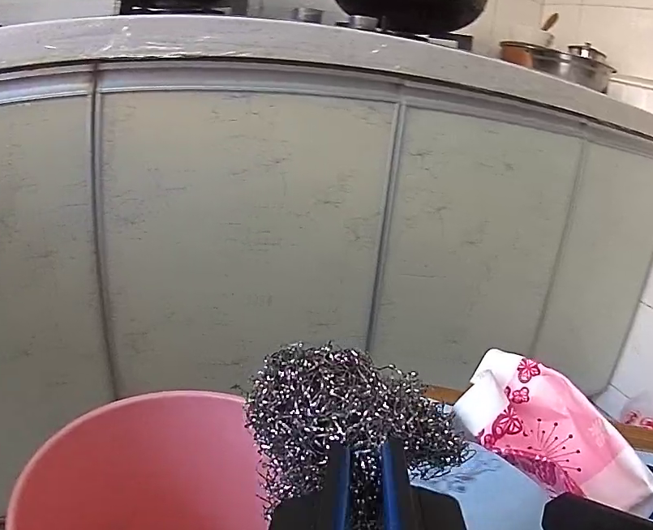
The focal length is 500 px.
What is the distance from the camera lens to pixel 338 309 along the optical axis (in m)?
0.748

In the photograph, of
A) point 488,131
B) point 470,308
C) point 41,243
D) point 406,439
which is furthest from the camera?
point 470,308

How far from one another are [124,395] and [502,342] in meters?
0.690

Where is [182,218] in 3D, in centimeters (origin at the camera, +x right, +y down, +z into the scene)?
(-18.0, -6.1, 60.9)

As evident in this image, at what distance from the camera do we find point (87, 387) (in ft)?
2.068

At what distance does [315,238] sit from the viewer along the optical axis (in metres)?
0.690

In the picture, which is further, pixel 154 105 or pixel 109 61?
pixel 154 105

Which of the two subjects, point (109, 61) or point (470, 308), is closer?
point (109, 61)

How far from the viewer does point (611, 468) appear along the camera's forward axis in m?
0.134

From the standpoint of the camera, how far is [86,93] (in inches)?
19.89

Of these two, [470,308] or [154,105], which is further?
[470,308]

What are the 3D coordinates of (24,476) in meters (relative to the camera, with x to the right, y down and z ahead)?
(-0.196, 0.126, 0.256)

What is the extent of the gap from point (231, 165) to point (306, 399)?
20.30 inches

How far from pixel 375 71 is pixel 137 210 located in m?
0.349

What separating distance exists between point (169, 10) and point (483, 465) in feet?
2.634

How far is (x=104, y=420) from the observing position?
1.081 feet

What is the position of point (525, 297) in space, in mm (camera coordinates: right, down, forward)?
(378, 57, 902)

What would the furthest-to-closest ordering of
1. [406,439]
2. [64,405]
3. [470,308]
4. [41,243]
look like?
[470,308]
[64,405]
[41,243]
[406,439]

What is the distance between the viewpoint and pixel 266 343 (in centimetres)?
72.2

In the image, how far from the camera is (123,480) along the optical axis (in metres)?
0.345

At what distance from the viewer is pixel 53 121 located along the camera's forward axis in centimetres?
50.1

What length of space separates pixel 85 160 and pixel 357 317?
17.93 inches

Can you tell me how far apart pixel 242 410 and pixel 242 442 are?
0.027 metres
